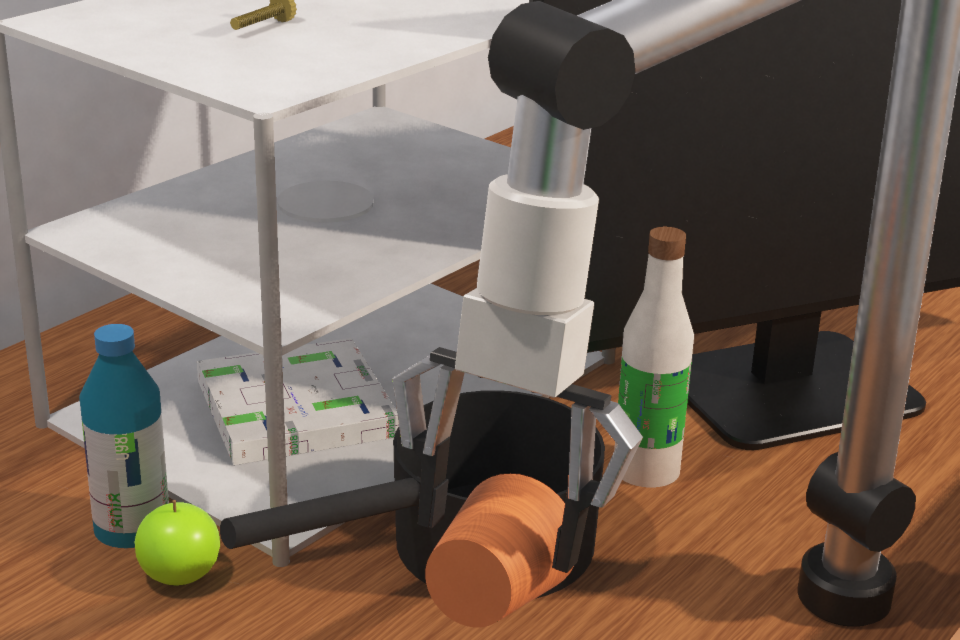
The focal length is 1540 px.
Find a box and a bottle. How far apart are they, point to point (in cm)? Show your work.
Box: at (314, 400), depth: about 141.4 cm
Bottle: at (658, 364), depth: about 129.8 cm
Gap across the image: about 30.5 cm
Depth gap = 141.4 - 129.8 = 11.6 cm
Distance = sqrt(gap across the image^2 + depth gap^2) = sqrt(30.5^2 + 11.6^2) = 32.6 cm
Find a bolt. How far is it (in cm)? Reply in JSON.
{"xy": [274, 10], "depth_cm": 124.8}
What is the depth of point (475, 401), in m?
1.309
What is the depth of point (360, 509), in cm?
114.5
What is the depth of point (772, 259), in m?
1.424
